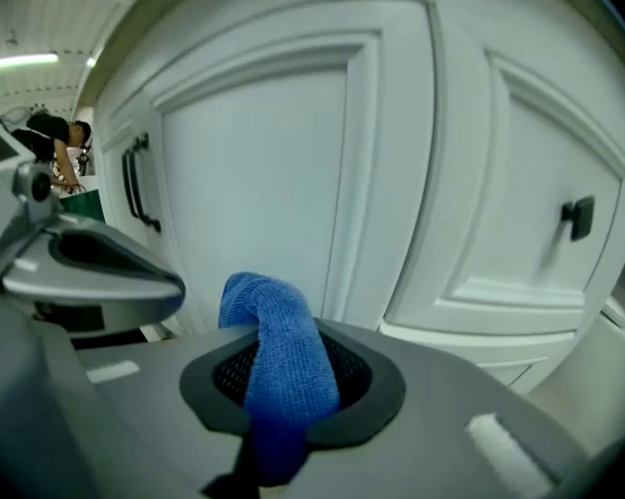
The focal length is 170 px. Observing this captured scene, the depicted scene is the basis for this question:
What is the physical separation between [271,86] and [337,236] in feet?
0.376

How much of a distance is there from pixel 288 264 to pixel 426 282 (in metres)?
0.106

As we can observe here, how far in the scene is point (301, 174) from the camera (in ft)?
0.353

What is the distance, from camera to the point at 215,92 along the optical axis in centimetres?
9.1

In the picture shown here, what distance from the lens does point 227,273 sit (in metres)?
0.172

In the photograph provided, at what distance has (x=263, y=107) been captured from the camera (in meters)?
0.092

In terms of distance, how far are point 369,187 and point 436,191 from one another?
40mm

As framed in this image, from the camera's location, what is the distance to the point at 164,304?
0.257 ft

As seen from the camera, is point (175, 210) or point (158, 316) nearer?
point (158, 316)

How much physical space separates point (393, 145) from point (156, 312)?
0.545 ft

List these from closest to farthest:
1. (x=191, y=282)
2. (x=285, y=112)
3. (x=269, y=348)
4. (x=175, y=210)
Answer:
(x=269, y=348)
(x=285, y=112)
(x=175, y=210)
(x=191, y=282)

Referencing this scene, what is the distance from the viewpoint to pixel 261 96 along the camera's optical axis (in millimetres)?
88

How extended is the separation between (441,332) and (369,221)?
11.7 cm

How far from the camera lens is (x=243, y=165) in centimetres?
11.5

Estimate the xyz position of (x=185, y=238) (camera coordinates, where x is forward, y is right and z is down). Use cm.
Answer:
(17.1, -14.9, -1.1)

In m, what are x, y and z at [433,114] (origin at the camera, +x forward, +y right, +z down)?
(0.066, 0.067, -0.071)

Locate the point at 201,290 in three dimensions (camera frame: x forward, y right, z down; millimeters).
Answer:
(203, -149, 59)

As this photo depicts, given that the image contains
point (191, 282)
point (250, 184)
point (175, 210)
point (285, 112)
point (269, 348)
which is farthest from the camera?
point (191, 282)

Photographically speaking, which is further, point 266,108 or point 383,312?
point 383,312

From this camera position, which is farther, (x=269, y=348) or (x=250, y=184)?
(x=250, y=184)

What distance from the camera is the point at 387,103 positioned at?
0.234ft

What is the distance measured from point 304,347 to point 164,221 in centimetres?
21.7

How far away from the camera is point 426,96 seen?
0.206ft
